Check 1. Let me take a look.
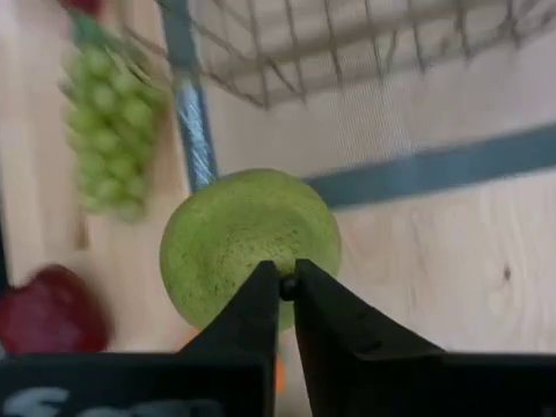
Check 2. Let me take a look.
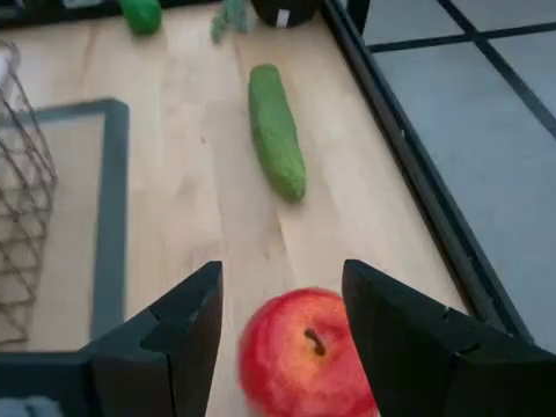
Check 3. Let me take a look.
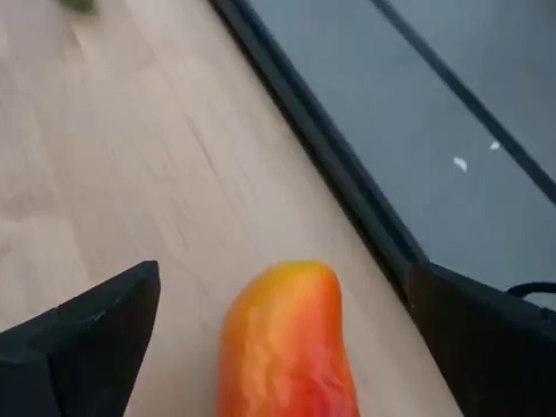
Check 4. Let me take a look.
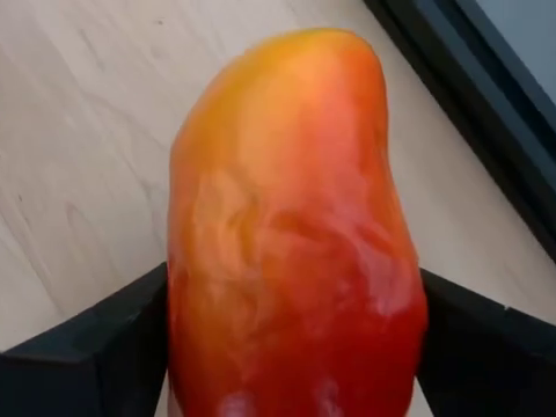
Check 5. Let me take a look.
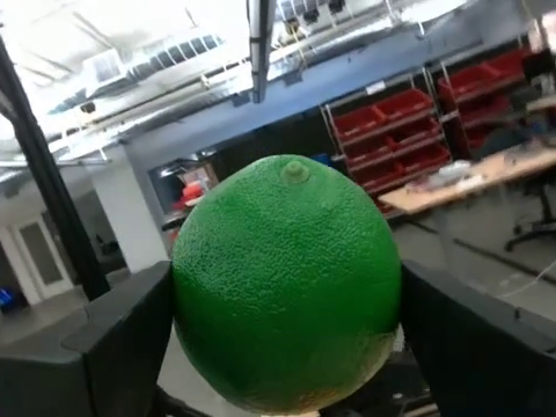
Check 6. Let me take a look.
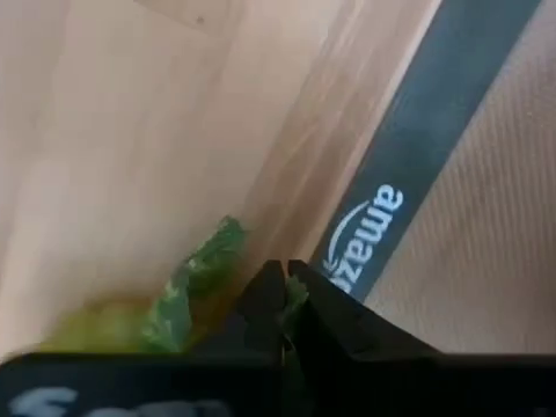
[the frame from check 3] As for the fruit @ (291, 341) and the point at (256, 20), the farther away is the point at (256, 20).
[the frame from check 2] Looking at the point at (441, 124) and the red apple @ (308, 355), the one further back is the point at (441, 124).
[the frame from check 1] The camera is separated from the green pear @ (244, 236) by 134 mm.
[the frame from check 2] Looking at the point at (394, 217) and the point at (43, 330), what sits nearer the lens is the point at (43, 330).
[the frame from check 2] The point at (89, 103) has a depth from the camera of 387 mm.
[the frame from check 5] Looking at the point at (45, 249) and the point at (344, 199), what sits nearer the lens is the point at (344, 199).
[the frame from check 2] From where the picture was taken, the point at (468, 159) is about 1473 mm away.
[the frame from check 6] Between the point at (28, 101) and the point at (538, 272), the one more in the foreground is the point at (28, 101).
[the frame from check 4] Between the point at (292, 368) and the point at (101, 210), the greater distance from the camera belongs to the point at (101, 210).
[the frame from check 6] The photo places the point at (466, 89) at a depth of 114 mm.
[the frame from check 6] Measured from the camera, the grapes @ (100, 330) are 121 mm away.
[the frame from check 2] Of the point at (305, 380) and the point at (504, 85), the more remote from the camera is the point at (504, 85).
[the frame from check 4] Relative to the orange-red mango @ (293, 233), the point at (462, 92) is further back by 65 mm.
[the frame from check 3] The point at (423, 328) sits 101 mm from the camera.
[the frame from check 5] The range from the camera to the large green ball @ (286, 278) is 86 mm.
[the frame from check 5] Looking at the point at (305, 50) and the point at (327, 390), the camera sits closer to the point at (327, 390).
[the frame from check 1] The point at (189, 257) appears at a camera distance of 139 mm.
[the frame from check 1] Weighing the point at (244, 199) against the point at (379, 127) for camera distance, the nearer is the point at (244, 199).
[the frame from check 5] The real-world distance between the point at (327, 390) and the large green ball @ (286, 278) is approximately 30 mm.
